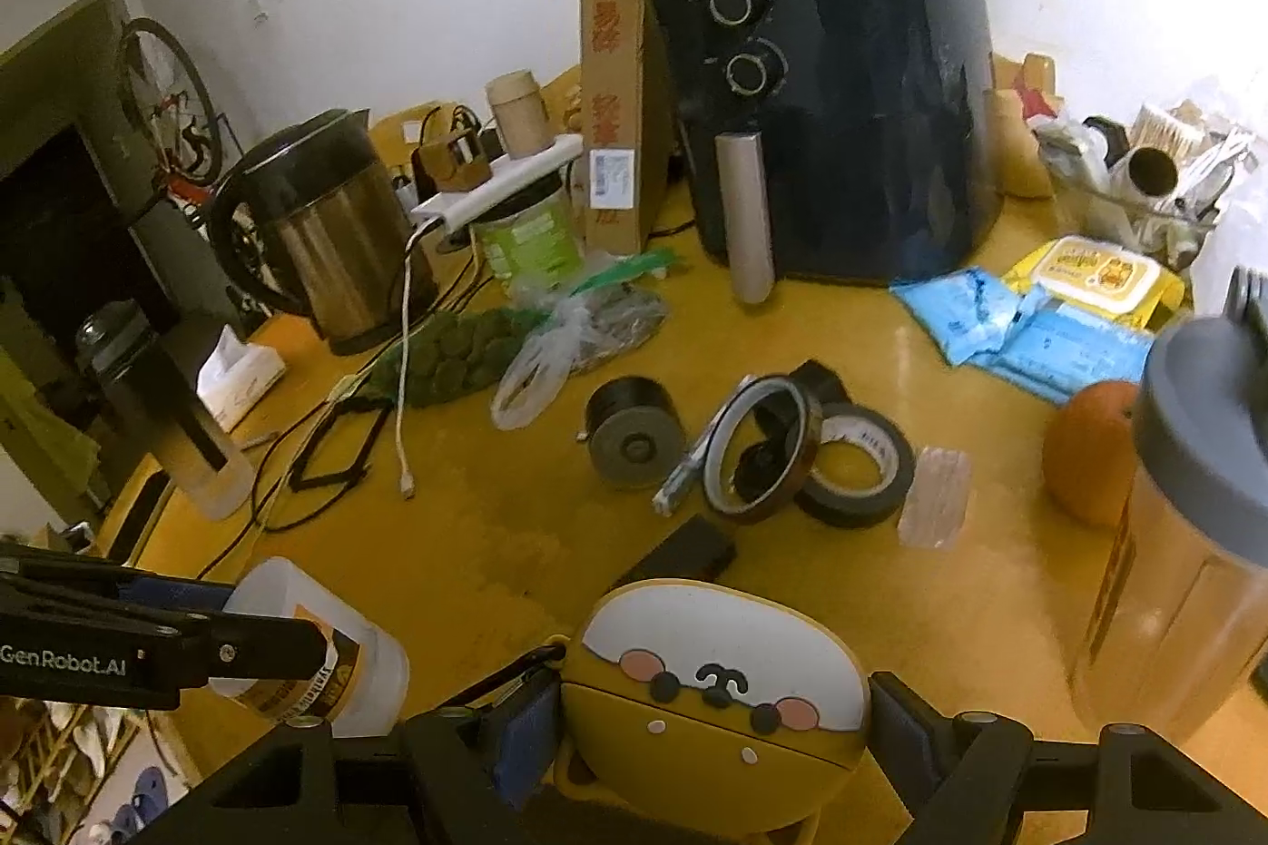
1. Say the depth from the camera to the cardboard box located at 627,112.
20.1 in or so.
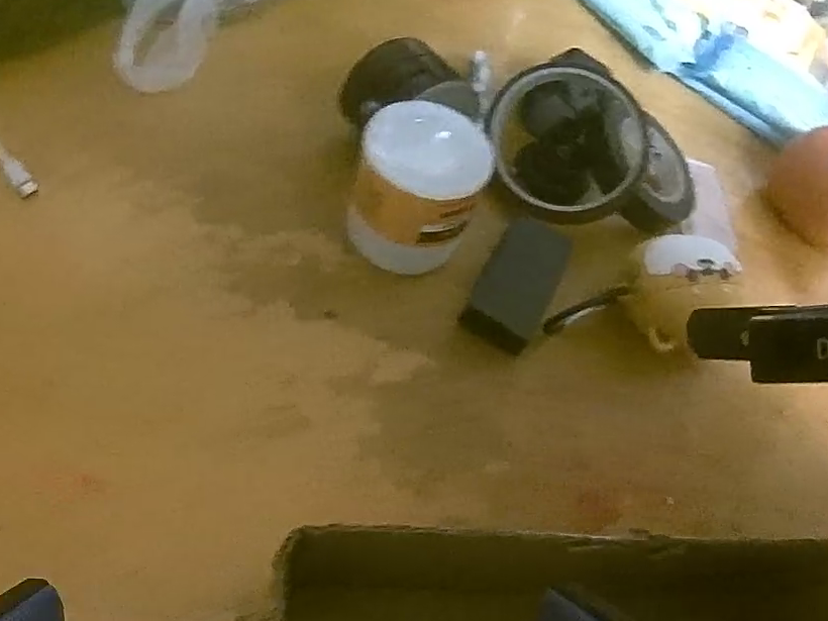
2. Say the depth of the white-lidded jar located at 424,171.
11.2 in or so.
